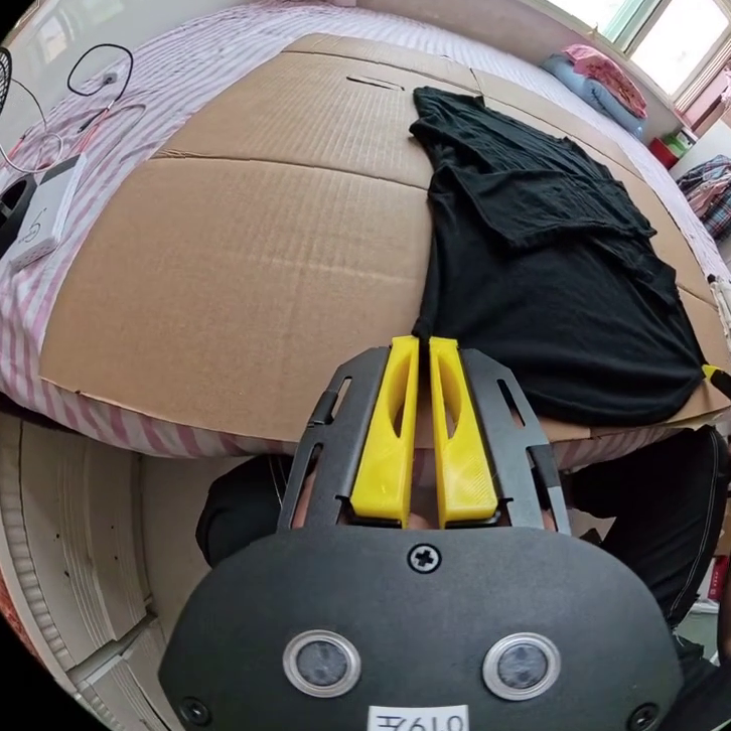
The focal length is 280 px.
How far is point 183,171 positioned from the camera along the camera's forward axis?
0.32 m

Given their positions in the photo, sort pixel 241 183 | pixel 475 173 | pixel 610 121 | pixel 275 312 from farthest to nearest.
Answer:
pixel 610 121, pixel 475 173, pixel 241 183, pixel 275 312

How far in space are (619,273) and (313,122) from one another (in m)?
0.66

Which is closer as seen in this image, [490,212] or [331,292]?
[331,292]

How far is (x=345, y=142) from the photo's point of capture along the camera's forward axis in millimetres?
382

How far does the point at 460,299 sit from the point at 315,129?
39.9 cm

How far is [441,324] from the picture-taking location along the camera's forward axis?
287mm

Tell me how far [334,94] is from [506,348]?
64.3cm

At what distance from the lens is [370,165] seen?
0.37m

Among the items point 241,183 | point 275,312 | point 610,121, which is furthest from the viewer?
point 610,121

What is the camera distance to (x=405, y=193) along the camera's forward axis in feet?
1.17

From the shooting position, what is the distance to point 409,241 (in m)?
0.33

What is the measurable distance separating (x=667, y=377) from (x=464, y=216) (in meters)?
0.47

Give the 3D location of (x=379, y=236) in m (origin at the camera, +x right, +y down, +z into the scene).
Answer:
(0.013, -0.157, 0.325)

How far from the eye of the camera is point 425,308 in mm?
284

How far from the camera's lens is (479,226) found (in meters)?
0.34

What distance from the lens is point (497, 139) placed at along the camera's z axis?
0.47m

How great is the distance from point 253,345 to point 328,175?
0.872 feet

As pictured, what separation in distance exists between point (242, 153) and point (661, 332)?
825 mm

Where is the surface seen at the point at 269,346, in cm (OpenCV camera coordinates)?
(-9.2, -1.6, 26.6)

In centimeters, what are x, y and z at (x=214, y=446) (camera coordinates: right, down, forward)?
(-15.7, 8.4, 27.1)

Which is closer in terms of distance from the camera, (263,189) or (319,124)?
(263,189)

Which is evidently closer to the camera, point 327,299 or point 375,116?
point 327,299
